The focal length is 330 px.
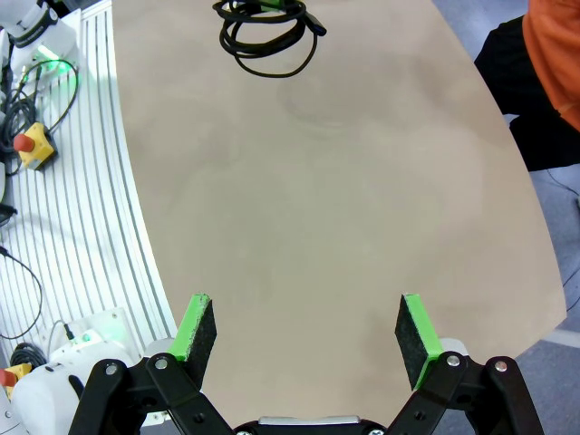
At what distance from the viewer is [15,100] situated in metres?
0.60

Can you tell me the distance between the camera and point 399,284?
0.42m

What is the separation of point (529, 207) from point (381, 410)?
39.1cm

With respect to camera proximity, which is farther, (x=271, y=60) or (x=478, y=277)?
(x=271, y=60)

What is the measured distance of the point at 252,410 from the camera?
0.40 metres

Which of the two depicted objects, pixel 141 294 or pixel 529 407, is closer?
pixel 529 407

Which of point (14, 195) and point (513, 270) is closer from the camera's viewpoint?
point (513, 270)

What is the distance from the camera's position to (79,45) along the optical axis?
0.65 meters

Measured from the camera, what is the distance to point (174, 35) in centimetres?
48.2

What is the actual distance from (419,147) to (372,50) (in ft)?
0.59

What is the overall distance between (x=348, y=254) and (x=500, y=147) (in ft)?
1.03

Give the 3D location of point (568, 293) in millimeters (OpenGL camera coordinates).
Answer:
(1460, -359, -1266)

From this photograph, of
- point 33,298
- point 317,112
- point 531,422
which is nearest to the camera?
point 531,422

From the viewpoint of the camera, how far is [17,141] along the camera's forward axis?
0.50 m

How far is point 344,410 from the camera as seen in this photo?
401 mm

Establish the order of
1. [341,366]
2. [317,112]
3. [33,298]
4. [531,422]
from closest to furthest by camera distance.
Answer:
[531,422] < [341,366] < [317,112] < [33,298]

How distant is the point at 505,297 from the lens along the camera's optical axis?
421 mm

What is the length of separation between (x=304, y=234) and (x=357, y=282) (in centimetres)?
9.4

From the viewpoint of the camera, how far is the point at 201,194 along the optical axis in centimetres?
44.2

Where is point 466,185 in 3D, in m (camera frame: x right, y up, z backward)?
(0.262, 0.059, -0.444)

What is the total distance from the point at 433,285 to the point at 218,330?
298 mm

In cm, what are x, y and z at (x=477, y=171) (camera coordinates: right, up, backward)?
(28.6, 8.1, -44.7)

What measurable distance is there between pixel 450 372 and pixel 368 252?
0.35 m
